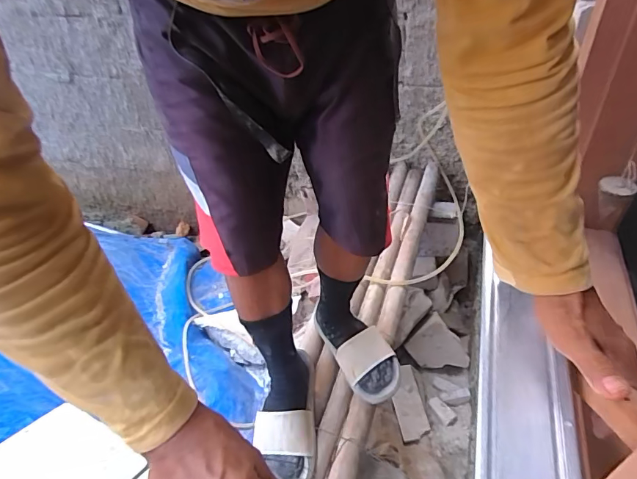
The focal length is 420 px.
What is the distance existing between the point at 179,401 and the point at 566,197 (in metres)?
0.333

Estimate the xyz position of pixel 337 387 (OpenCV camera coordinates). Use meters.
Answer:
(0.038, 0.295, 0.846)

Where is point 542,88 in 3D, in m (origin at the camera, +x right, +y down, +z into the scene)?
(0.164, -0.110, 0.300)

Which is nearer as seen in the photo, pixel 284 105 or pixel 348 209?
pixel 284 105

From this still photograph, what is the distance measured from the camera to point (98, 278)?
31.6cm

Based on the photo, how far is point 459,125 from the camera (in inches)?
13.78

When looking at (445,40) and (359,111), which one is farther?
(359,111)

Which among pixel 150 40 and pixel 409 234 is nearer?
pixel 150 40

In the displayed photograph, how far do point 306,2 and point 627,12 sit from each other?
12.75 inches

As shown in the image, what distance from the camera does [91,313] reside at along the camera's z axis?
29.6cm

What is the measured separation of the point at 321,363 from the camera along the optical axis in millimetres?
899

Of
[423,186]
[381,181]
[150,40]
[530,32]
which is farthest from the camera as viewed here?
[423,186]

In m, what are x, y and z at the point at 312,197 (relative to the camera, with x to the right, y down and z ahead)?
(-0.018, -0.154, 1.565)

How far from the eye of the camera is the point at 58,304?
0.280 meters

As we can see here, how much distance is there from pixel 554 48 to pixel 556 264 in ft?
0.533

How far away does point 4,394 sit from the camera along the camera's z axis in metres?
0.805

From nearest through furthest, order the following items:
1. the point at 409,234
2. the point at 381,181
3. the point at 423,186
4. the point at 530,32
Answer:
the point at 530,32 < the point at 381,181 < the point at 409,234 < the point at 423,186

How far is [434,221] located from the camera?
4.012ft

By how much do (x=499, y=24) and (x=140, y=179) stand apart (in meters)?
1.738

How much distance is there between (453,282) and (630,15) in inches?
41.52

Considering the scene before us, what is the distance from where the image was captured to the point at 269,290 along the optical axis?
2.267ft

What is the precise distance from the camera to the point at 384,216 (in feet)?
2.035

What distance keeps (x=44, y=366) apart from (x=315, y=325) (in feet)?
2.302
